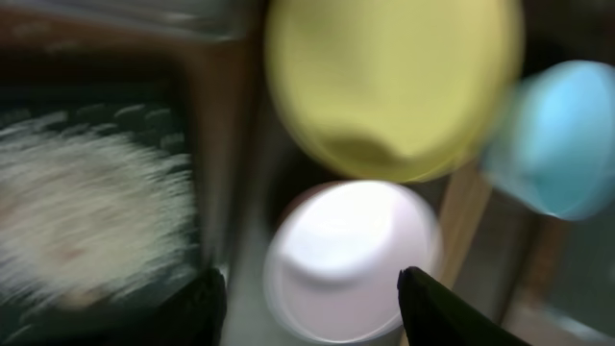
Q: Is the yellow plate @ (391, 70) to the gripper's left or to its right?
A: right
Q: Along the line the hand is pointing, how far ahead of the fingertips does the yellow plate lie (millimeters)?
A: about 177 mm
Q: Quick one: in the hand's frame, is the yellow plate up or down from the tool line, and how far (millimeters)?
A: 38 mm up
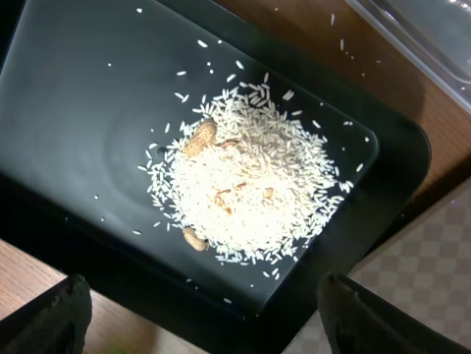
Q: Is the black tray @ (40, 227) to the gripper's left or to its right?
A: left
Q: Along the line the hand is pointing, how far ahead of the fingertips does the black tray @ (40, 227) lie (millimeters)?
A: about 117 mm
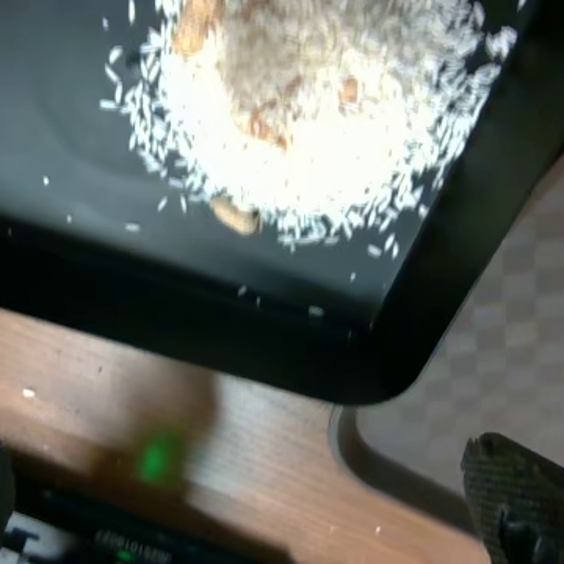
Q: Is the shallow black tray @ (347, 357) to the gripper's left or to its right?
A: right
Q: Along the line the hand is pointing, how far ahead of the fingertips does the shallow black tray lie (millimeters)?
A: about 116 mm
